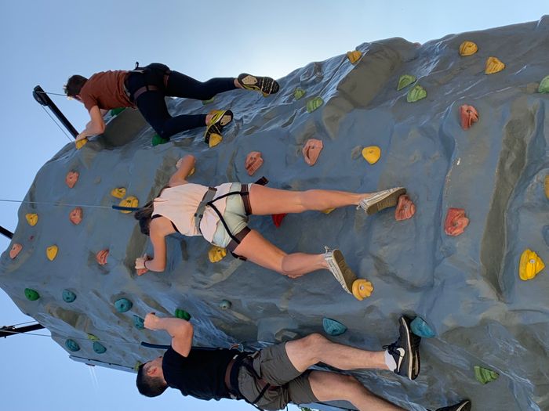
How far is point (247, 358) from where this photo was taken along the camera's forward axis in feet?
11.0

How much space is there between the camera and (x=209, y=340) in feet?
13.4

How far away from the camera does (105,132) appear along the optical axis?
191 inches

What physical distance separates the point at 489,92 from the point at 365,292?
4.06ft

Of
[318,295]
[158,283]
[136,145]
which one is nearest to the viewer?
[318,295]

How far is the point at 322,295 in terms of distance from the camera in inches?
123

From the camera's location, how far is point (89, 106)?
4422mm

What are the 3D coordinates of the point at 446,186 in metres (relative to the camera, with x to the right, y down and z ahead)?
(0.87, -0.09, 2.76)

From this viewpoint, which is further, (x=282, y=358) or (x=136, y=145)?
(x=136, y=145)

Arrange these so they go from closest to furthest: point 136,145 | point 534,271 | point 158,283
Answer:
point 534,271 → point 158,283 → point 136,145

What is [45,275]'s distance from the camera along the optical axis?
432 cm

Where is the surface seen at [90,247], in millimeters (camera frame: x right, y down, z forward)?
(-1406, 324, 4199)

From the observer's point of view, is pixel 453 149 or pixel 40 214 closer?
pixel 453 149

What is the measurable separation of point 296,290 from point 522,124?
1.52 m

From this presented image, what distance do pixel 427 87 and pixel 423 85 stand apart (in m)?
0.03

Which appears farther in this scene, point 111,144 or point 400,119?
point 111,144

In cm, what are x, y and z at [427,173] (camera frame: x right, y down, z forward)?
(81, -17, 291)

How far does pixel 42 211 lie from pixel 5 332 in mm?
1107

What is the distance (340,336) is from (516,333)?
3.27ft

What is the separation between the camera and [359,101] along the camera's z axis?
3551 millimetres

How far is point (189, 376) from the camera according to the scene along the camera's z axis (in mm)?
3314

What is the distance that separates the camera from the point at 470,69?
324 centimetres

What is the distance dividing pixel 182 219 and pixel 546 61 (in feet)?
7.18
